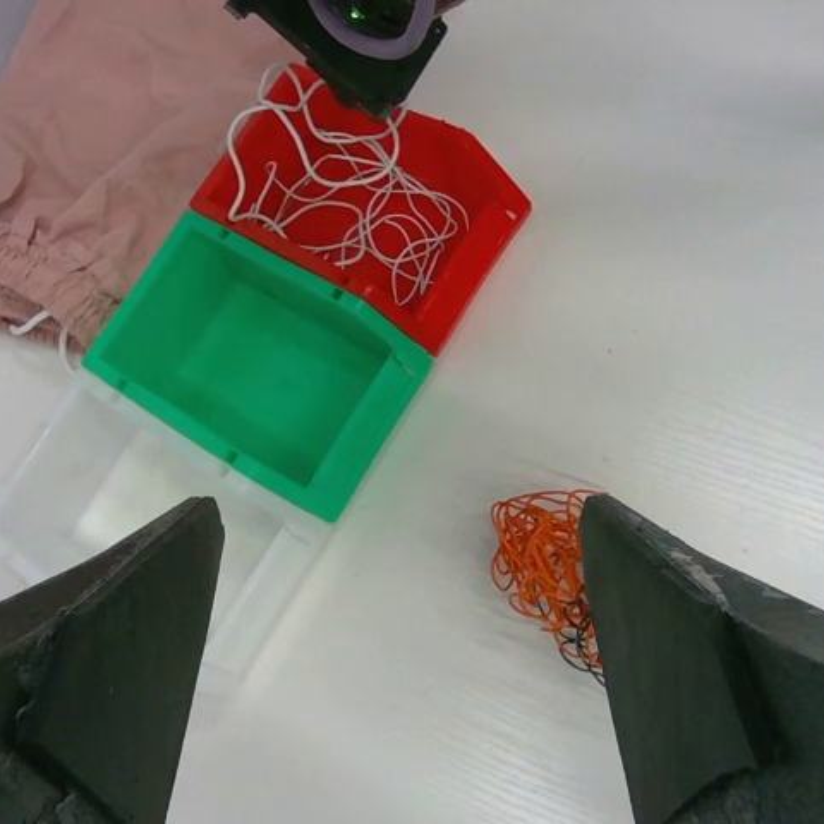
Query: Determine whether the glossy green bin at (261, 361) must move left or right to become horizontally centred in the image.
A. right
B. left
Result: A.
Query: Assuming the red tray at (443, 158) stays put, should the glossy green bin at (261, 361) be carried down or up in the picture to reach it?
A. up
B. down
Result: A.
Query: Choose right or left: which side of the glossy green bin at (261, 361) is the red tray at (443, 158) on in the image?
A. right
B. left
Result: A.
